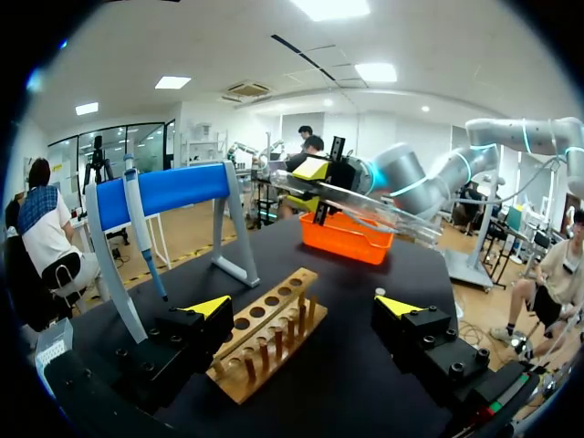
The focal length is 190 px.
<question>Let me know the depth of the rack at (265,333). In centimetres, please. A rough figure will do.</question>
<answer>29 centimetres</answer>
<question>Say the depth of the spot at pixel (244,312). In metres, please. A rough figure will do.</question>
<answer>0.24 metres</answer>
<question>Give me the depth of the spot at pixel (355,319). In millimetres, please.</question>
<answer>341 millimetres</answer>
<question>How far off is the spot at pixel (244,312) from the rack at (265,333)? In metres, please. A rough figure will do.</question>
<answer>0.08 metres</answer>
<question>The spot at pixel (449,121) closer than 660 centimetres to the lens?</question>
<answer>yes</answer>
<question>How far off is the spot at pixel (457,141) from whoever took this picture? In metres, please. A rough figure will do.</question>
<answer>3.39 metres</answer>
